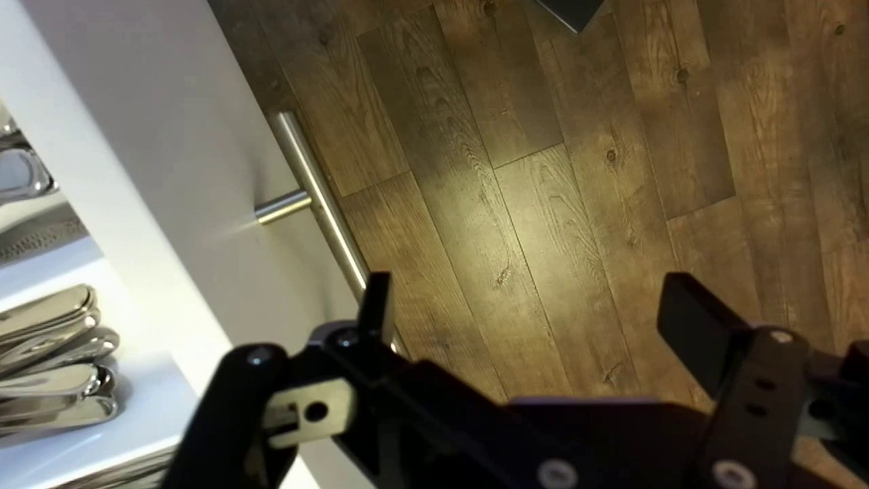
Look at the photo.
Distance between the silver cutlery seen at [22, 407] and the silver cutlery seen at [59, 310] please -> 60 mm.
